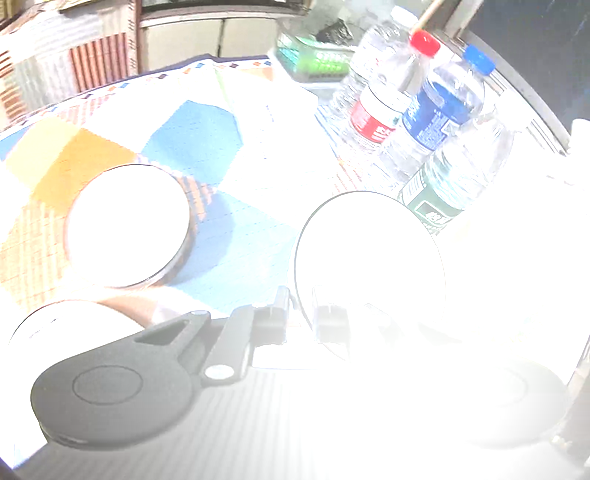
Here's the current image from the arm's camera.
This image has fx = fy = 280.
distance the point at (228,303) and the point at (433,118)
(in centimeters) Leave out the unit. 26
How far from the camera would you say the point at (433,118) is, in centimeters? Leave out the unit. 22
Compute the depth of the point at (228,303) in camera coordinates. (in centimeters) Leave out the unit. 25
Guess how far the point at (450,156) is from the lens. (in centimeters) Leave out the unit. 21
